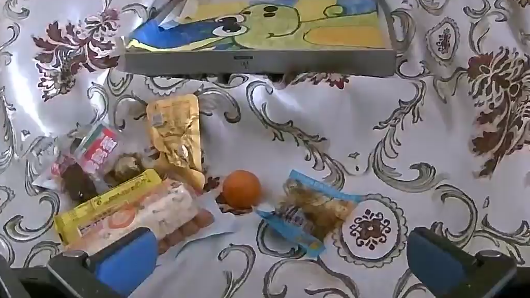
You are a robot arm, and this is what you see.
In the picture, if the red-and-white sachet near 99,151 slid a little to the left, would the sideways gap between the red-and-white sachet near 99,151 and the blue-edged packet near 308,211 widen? yes
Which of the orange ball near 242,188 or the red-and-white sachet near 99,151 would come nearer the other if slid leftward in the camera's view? the orange ball
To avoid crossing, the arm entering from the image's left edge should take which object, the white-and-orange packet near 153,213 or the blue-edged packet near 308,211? the white-and-orange packet
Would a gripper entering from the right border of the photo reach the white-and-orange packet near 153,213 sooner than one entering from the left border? no
